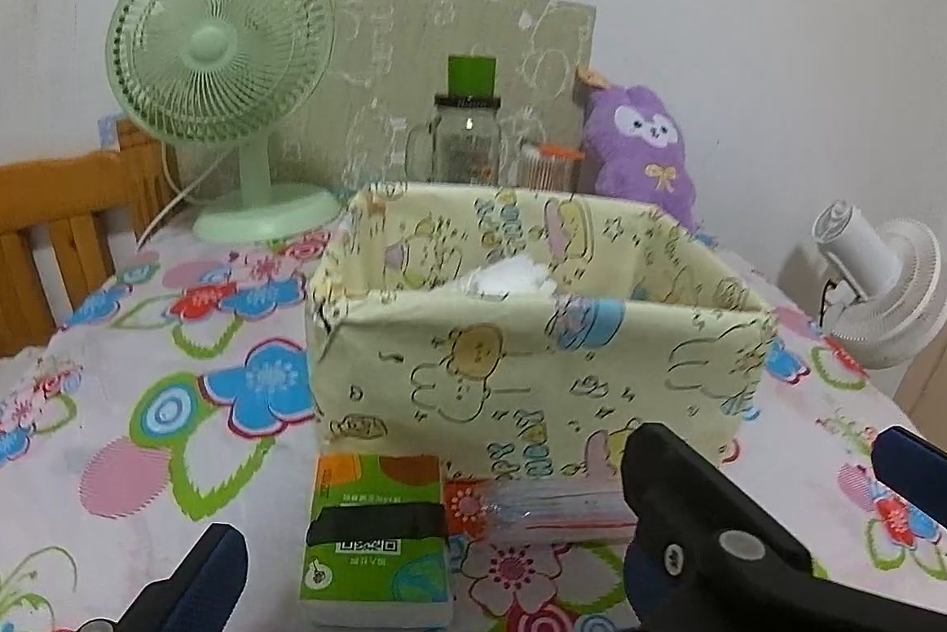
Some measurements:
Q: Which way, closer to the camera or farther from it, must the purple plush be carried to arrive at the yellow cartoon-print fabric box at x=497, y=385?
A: closer
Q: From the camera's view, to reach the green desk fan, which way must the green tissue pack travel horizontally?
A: left
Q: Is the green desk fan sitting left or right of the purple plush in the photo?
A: left
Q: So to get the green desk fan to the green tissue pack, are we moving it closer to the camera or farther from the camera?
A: closer
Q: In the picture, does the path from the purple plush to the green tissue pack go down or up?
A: down
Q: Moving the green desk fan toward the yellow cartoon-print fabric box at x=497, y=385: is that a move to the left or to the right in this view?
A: right
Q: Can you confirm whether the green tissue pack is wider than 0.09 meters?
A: nope
